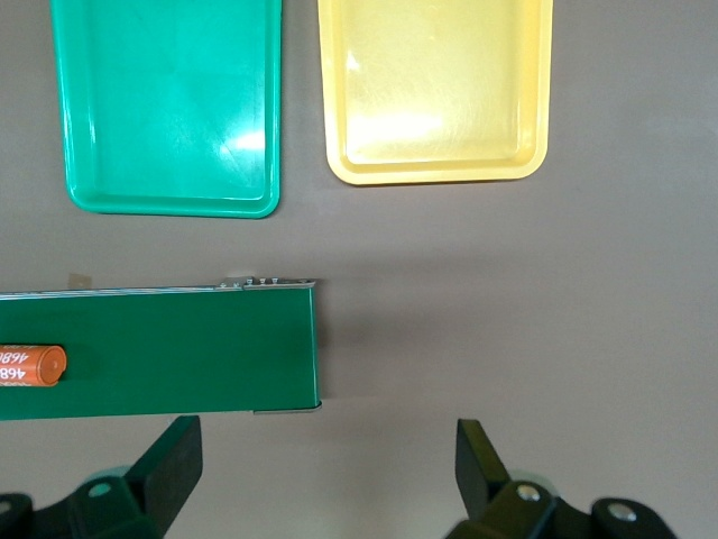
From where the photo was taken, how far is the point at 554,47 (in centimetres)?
52.3

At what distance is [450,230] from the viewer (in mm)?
560

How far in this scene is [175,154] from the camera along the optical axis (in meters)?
0.533

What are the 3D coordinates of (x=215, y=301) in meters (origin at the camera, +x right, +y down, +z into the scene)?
(-0.168, 0.035, 0.500)

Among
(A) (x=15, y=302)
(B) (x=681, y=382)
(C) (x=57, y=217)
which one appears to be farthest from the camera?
(B) (x=681, y=382)

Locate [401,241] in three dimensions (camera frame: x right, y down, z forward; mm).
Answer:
(50, -38, 561)

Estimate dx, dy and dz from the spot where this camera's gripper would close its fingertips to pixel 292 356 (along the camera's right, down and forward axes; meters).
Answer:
(-0.072, 0.041, 0.353)

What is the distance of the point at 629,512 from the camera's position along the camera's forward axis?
3.69 inches

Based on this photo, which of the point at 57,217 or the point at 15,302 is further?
the point at 57,217

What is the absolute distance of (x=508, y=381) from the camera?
599mm

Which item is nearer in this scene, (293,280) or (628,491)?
(293,280)

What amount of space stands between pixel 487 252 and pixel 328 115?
26.5cm

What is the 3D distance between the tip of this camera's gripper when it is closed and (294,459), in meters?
0.500

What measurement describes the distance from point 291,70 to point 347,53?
0.070 m

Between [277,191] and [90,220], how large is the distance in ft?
0.799

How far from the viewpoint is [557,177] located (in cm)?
55.2

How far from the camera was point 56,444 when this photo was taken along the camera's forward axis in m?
0.598

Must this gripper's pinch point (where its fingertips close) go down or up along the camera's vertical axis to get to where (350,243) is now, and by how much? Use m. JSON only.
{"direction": "up", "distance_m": 0.096}

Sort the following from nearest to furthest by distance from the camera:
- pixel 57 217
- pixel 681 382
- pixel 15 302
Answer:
pixel 15 302 → pixel 57 217 → pixel 681 382

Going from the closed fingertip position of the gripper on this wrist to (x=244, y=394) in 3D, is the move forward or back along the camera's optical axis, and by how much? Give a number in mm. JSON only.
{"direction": "forward", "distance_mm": 356}

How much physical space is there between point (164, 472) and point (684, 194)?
667 millimetres

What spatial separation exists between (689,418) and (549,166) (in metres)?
0.421

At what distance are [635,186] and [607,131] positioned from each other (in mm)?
81

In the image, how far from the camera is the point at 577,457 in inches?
24.56

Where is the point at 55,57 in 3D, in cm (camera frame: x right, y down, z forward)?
(-35.2, -24.6, 49.5)

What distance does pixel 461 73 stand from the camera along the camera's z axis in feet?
1.723

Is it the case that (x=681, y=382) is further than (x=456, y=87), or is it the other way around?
(x=681, y=382)
